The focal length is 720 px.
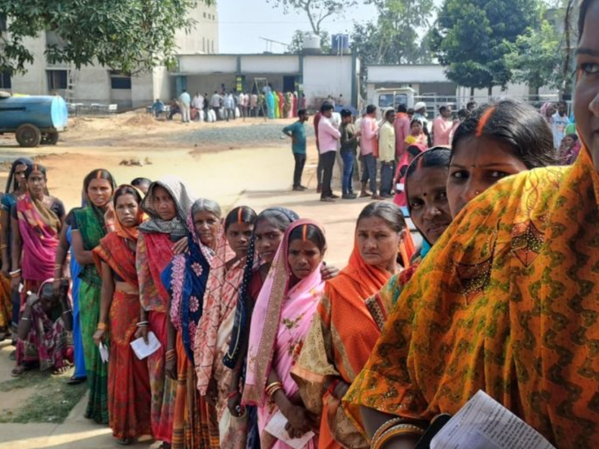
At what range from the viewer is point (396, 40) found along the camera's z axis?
5871cm

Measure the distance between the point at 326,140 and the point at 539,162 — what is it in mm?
11981

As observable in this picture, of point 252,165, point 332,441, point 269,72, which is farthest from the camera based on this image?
point 269,72

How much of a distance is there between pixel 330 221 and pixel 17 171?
20.9ft

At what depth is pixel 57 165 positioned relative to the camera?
1885 cm

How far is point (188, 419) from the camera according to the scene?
13.5ft

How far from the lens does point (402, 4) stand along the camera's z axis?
2295 inches

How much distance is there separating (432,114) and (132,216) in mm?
28037

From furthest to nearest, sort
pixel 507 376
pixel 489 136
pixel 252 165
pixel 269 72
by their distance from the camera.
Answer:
pixel 269 72 → pixel 252 165 → pixel 489 136 → pixel 507 376

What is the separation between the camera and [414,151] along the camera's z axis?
8496 millimetres

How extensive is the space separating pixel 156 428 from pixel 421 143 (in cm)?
1013

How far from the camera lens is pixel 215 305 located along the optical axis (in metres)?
3.65

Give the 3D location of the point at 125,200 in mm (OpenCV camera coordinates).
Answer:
(-1120, -151, 4603)

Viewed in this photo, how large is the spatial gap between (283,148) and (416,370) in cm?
2267

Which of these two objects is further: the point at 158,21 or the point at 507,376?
the point at 158,21

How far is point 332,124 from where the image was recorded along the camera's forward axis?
13.8 metres

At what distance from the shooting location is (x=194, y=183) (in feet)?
52.2

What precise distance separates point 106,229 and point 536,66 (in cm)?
2512

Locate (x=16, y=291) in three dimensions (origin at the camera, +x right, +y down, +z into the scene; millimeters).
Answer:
(-2489, 589, 6253)

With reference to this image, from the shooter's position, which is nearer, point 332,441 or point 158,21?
point 332,441

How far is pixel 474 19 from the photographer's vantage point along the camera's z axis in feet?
112

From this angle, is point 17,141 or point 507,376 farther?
point 17,141

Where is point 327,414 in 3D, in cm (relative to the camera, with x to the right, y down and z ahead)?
(11, 72, 268)
